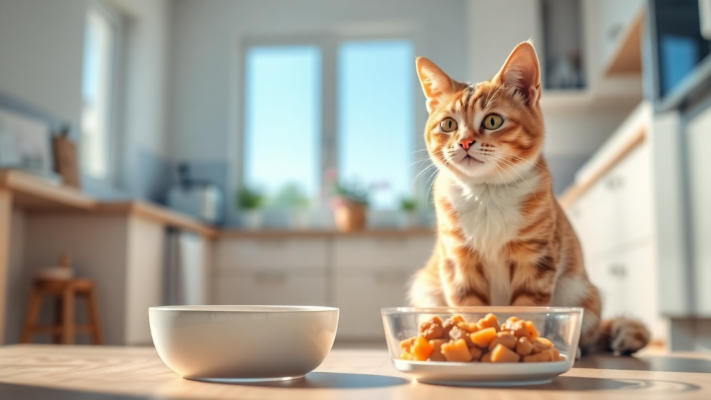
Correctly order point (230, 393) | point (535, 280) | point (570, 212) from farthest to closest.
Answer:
point (570, 212) → point (535, 280) → point (230, 393)

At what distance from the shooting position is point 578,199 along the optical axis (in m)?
3.88

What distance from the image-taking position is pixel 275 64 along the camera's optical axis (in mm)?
5383

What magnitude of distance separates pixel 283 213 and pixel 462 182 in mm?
4219

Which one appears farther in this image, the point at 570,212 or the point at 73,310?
the point at 570,212

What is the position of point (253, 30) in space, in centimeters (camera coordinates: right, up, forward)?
(-81, 134, 527)

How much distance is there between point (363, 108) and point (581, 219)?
6.99ft

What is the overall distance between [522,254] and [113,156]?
4.00 metres

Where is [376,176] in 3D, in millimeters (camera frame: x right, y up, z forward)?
(166, 188, 5215)

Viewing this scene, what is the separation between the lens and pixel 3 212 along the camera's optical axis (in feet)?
7.47

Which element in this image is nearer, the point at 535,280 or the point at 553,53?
the point at 535,280

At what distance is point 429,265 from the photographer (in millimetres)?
1201

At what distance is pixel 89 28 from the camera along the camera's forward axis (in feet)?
14.1

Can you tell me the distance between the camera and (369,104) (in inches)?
208

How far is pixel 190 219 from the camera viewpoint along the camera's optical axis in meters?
4.22

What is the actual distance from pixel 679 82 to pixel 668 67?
10 cm

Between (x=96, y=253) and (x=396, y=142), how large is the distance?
2725 mm

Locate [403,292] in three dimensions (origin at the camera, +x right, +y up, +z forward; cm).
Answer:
(32, -61, 438)

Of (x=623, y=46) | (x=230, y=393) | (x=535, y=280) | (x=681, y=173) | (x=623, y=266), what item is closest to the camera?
(x=230, y=393)

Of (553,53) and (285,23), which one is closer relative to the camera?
(553,53)

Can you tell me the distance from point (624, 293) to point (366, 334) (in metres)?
1.95

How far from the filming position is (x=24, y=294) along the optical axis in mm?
3150

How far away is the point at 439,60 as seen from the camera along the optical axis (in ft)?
16.6
